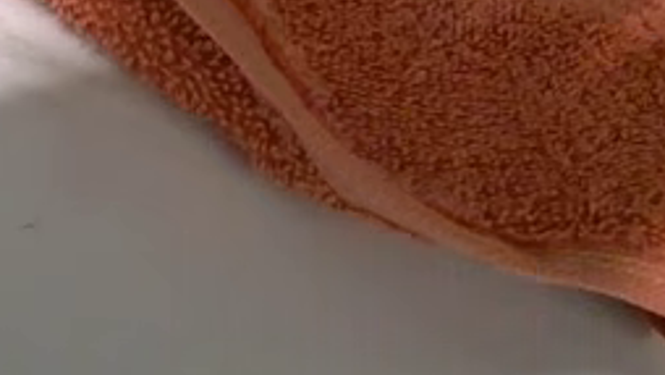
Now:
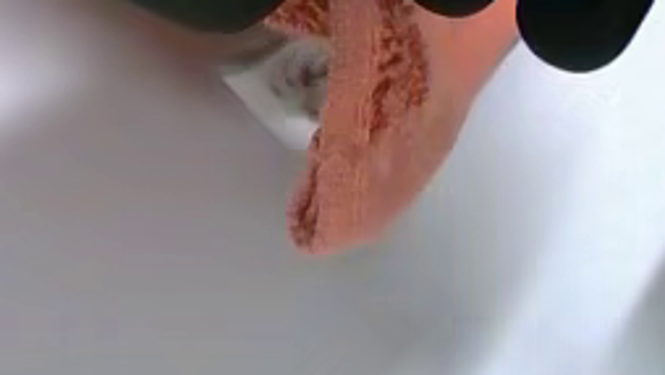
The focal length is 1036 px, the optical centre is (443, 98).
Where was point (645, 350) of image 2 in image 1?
out of view
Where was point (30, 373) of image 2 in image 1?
out of view
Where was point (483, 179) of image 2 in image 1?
out of view
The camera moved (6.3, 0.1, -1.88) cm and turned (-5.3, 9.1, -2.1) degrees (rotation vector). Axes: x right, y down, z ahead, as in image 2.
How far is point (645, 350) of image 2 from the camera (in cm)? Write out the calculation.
Match in image 1: out of view, so can't triangulate
Depth by eye ≈ 27.5 cm
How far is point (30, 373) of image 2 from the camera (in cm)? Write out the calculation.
Match in image 1: out of view, so can't triangulate
Depth by eye ≈ 16.9 cm
